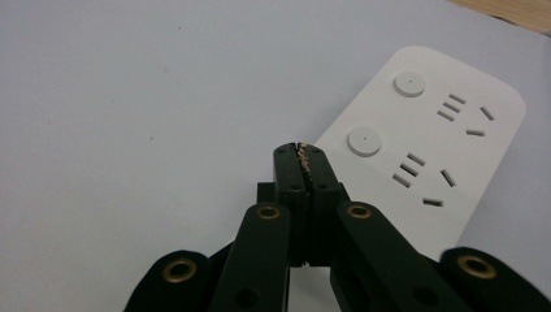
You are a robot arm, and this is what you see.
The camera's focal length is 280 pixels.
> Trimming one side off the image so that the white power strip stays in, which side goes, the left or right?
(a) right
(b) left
(b) left
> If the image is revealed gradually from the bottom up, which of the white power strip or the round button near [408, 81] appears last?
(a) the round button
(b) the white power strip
(a) the round button
